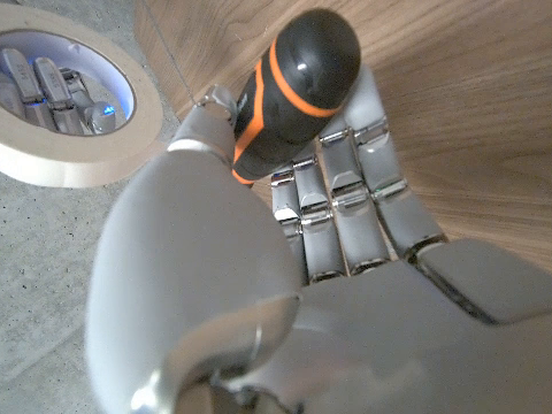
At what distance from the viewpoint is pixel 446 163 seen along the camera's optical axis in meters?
0.205

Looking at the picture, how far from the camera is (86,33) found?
0.184m

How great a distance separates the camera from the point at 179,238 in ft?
0.156

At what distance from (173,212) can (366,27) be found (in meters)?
0.217

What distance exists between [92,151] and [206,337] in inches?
6.01

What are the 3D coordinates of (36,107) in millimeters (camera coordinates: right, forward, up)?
(-158, 166, 60)

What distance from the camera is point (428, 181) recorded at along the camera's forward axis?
225 mm

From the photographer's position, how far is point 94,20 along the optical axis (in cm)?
67.0

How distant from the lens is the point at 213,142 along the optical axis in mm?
80

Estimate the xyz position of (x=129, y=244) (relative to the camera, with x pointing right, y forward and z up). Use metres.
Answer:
(-0.027, 0.046, -0.006)

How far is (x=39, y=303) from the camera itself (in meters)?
0.667

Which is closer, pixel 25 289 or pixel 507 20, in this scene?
pixel 507 20

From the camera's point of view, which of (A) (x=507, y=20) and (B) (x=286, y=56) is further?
(A) (x=507, y=20)

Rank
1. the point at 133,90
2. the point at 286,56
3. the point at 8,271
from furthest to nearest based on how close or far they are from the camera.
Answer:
the point at 8,271 > the point at 133,90 > the point at 286,56

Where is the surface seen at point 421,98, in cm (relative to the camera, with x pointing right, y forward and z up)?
(10.8, 19.6, 7.4)

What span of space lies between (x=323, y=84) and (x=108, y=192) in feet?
2.661

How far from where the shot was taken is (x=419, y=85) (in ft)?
0.634

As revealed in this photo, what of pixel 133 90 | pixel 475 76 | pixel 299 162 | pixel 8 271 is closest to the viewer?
pixel 299 162

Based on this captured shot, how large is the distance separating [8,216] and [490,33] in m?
0.924

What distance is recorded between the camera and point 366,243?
0.096m

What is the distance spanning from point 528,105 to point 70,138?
262 millimetres

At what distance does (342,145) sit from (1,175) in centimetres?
85.6
